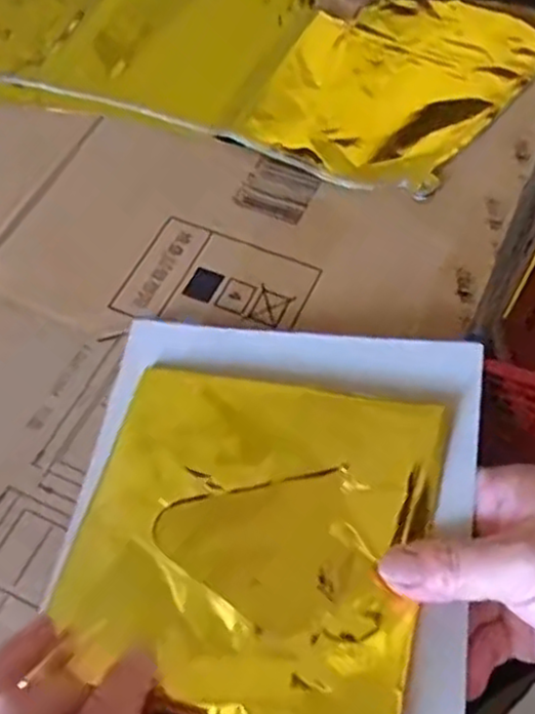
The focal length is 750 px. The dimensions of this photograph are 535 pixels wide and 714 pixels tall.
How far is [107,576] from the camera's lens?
0.291 metres

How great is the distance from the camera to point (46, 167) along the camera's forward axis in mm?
432

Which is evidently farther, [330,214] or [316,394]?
[330,214]

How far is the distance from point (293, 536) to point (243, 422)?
54mm

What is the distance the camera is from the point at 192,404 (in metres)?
0.329

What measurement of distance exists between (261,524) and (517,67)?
32.3 centimetres

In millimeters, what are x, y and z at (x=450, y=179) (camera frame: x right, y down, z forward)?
(101, -98, 408)

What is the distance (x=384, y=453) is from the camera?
0.305m

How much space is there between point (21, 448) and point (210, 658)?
0.134 metres

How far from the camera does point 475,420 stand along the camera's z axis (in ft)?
1.014

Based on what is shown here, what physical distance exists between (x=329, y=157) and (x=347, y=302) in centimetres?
9.6

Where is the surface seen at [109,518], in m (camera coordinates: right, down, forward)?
(-0.064, 0.065, 0.306)

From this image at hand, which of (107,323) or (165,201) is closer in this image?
(107,323)

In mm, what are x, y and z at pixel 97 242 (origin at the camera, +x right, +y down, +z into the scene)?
(-90, -61, 402)

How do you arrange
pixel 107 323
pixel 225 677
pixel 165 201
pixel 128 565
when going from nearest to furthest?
pixel 225 677 < pixel 128 565 < pixel 107 323 < pixel 165 201

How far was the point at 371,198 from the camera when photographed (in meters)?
0.404

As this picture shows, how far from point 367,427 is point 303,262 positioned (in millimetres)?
111

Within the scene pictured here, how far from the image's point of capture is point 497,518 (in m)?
0.287

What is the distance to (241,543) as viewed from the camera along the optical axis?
29.4 cm

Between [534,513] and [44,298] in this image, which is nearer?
[534,513]

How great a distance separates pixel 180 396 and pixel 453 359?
0.120 metres

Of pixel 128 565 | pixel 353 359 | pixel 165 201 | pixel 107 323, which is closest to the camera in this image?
pixel 128 565

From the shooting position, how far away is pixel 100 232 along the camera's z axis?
0.405 m
